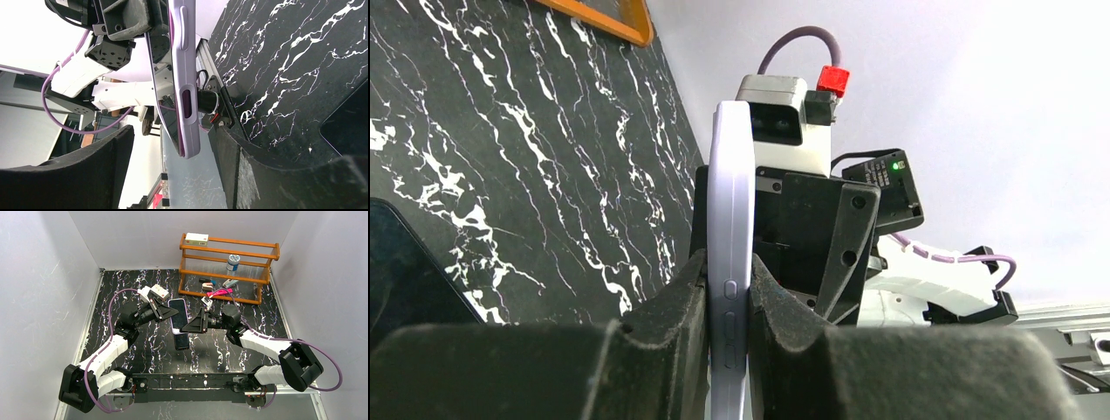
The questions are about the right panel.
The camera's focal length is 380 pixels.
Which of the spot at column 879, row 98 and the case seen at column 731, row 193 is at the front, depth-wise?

case seen at column 731, row 193

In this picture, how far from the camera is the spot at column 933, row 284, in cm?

41.4

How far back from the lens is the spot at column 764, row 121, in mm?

241

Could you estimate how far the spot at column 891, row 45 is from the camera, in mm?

644

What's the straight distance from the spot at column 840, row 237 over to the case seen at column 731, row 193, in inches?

5.5

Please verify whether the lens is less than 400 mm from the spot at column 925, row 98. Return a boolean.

false

